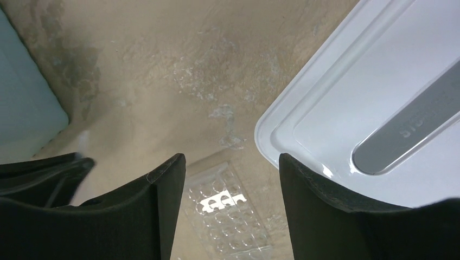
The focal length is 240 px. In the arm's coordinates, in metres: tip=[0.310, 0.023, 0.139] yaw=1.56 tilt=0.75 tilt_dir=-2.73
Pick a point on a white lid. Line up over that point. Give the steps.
White lid: pixel (369, 99)
Where the gripper would land: (270, 125)
Error right in the picture ≈ 0.092 m
Error up in the picture ≈ 0.031 m
Picture right, in the arm's axes = (cos(yaw), sin(yaw)) = (cos(1.56), sin(1.56)) = (0.011, 1.000)
Picture up, in the arm's axes = (-sin(yaw), cos(yaw)) = (-1.000, 0.011)
Move = error right × picture right + error up × picture up = 0.092 × (0.011, 1.000) + 0.031 × (-1.000, 0.011) = (-0.030, 0.092) m
Target = tip + move = (0.310, 0.023) + (-0.030, 0.092) = (0.280, 0.115) m
Length of the move = √((-0.030)² + 0.092²) = 0.097 m
Lined up before the move (within 0.02 m)? 0.097 ≥ 0.02, so no
